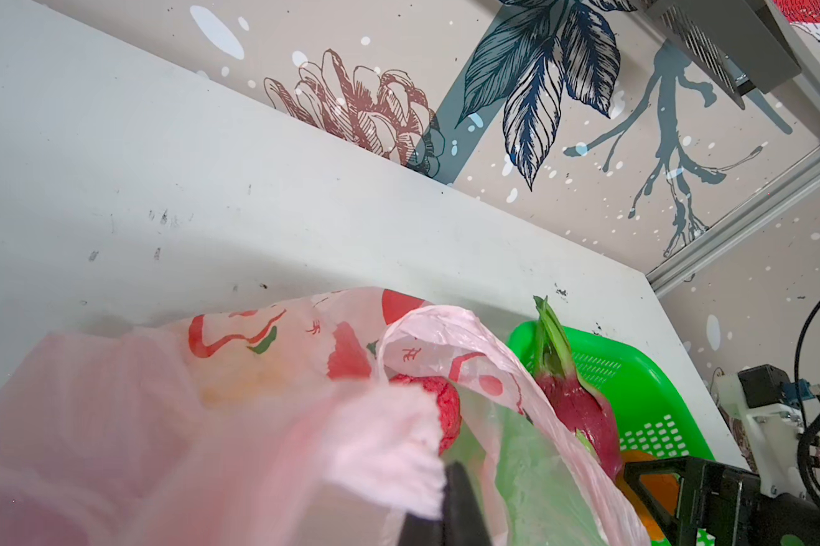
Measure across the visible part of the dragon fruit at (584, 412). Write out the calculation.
Real size ≈ 14.0 cm
Edges: (536, 332), (620, 472)
Size in pixels = √((620 − 536)² + (472 − 332)²) = 163 px
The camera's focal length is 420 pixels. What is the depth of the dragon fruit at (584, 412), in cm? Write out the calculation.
Distance = focal length × real size / size in pixels = 420 × 14.0 / 163 = 36.1 cm
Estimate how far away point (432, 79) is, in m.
0.571
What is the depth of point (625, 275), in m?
0.865
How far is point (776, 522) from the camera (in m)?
0.297
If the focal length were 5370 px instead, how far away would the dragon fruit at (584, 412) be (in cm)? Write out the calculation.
Distance = focal length × real size / size in pixels = 5370 × 14.0 / 163 = 461.2 cm
